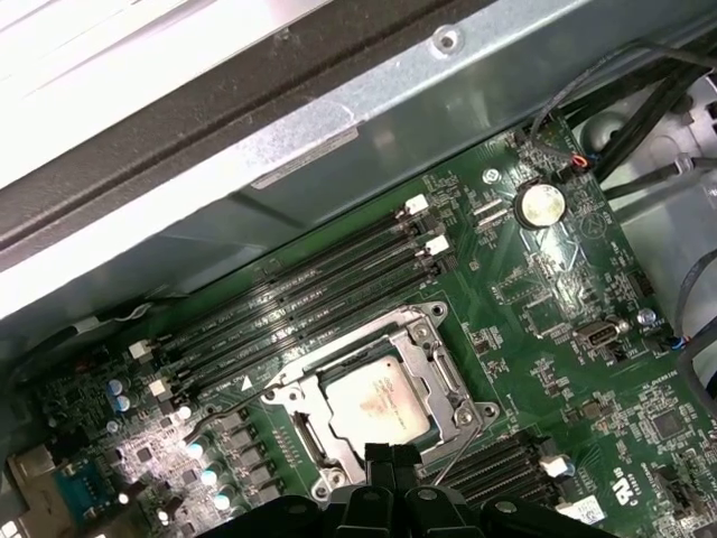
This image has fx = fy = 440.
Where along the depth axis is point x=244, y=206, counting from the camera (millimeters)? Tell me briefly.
The camera sees point x=244, y=206 at a depth of 126 millimeters.
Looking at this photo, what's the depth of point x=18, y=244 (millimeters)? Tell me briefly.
The distance between the lens and point x=18, y=244 is 73 millimeters.
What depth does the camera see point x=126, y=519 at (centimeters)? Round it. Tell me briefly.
In camera coordinates, point x=126, y=519 has a depth of 22 centimeters.
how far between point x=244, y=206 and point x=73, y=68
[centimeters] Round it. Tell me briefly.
A straight line from point x=244, y=206 to point x=73, y=68 would be 21 centimeters long.
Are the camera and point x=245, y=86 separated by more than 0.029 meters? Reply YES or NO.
YES
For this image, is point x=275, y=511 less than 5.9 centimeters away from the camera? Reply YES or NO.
NO
